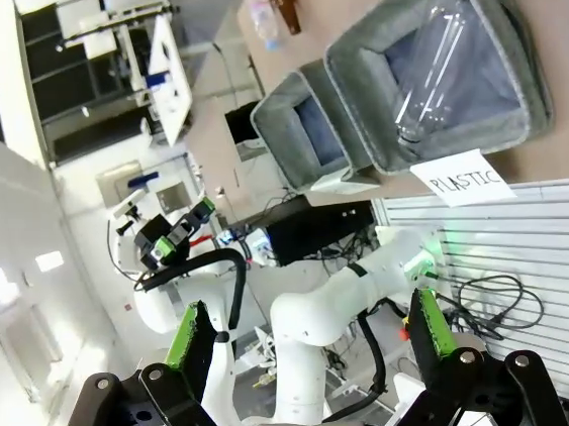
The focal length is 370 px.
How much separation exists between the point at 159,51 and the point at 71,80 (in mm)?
3949

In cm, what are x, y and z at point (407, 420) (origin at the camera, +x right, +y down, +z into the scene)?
(2.7, 4.7, 7.0)

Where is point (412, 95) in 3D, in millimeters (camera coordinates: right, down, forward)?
(194, -181, 518)

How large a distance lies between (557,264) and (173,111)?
2.121 metres

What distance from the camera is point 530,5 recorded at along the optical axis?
0.303 m

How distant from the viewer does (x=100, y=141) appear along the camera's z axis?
5050 millimetres

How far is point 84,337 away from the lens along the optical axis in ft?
11.469

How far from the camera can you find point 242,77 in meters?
2.934

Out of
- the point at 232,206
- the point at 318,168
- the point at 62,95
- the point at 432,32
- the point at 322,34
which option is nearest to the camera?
the point at 432,32

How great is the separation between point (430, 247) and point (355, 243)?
1477 mm

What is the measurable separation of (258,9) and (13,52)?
542.8cm

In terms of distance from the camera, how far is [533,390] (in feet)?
0.232

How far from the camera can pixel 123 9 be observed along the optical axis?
13.383 feet

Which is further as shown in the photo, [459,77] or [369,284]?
[369,284]

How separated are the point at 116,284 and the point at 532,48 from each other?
5543mm

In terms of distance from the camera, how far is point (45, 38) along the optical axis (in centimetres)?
441.3

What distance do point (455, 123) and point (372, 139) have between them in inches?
5.31

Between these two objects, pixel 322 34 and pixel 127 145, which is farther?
pixel 127 145

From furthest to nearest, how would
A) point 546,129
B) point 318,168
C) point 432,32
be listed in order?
1. point 318,168
2. point 432,32
3. point 546,129

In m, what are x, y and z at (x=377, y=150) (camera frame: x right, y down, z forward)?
(0.146, -0.099, 0.561)

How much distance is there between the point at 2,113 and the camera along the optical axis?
4054mm

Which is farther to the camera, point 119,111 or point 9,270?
point 119,111

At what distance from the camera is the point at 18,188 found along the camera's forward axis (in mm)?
3357
